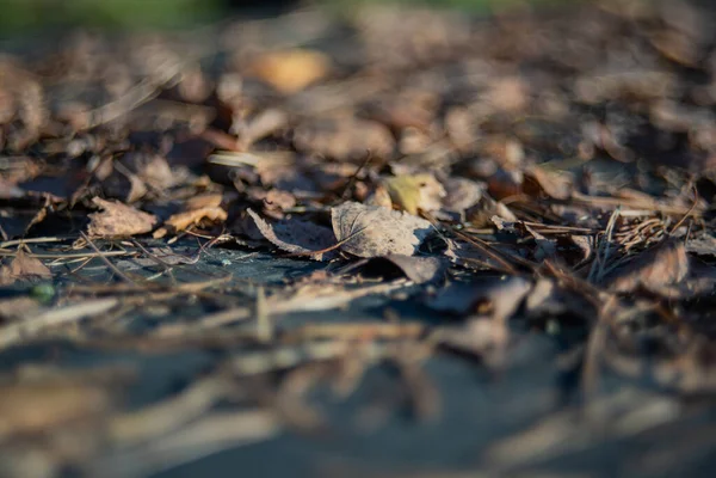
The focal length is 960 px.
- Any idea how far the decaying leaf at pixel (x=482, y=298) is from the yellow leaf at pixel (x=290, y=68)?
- 16.8 inches
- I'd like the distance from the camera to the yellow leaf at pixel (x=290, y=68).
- 29.4 inches
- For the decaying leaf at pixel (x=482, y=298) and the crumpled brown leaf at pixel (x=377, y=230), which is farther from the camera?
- the crumpled brown leaf
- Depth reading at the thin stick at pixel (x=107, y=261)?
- 16.1 inches
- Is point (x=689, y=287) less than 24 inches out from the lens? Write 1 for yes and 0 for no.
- 1
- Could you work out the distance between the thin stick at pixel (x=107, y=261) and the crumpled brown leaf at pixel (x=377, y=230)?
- 4.6 inches
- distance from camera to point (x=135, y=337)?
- 13.6 inches
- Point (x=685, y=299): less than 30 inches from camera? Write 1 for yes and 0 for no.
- 1
